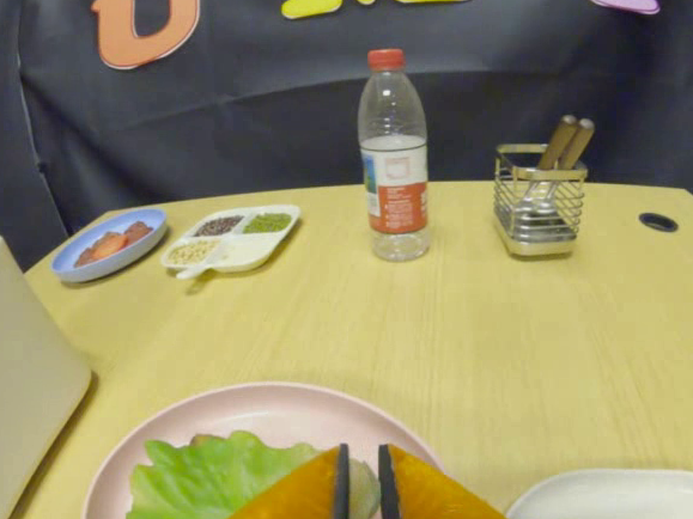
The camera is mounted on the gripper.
The z-distance from the camera to pixel (156,50) is 64.3 cm.
The z-distance from the camera to pixel (324,377) is 26.1 cm.
The z-distance from the camera to pixel (487,141) is 64.6 cm.
